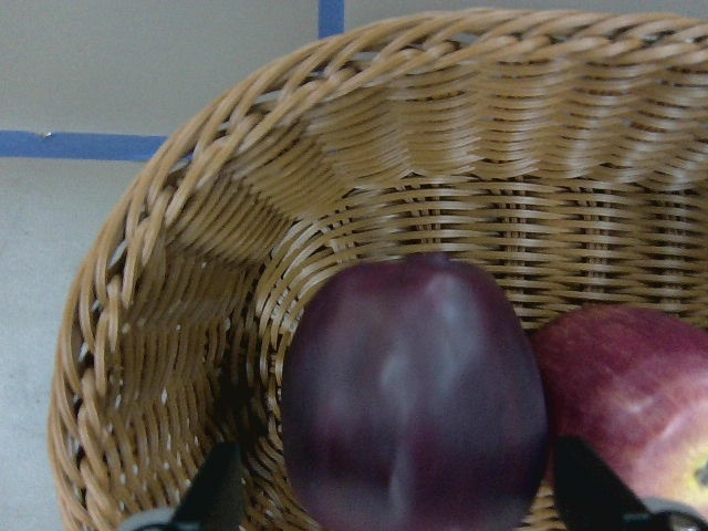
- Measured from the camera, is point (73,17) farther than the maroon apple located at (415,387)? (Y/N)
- Y
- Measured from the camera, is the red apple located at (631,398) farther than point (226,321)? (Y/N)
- N
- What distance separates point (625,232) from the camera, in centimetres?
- It's about 20.8 centimetres away.
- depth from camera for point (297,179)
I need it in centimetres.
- Around 16.9 centimetres.
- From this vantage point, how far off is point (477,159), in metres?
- About 0.191 metres.
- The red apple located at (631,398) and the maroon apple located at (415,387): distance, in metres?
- They're about 0.064 metres apart.
